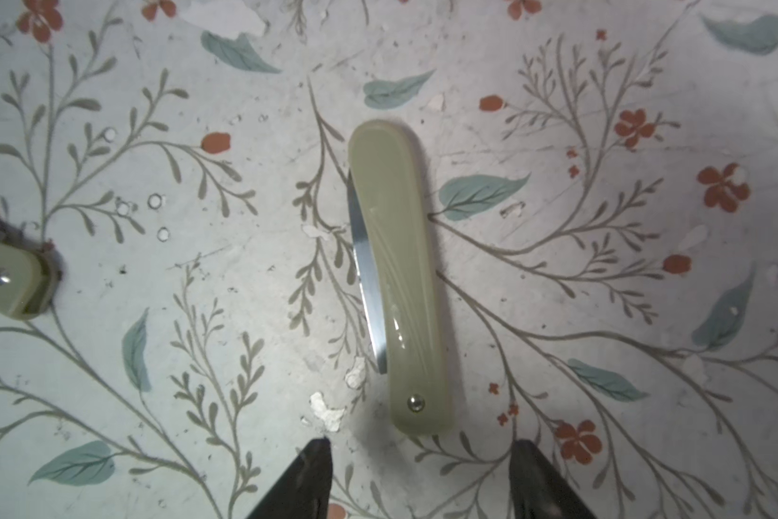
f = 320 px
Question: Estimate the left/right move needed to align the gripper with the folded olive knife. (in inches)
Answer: Approximately 0.3in to the left.

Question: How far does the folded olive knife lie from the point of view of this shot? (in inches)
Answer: 4.3in, roughly.

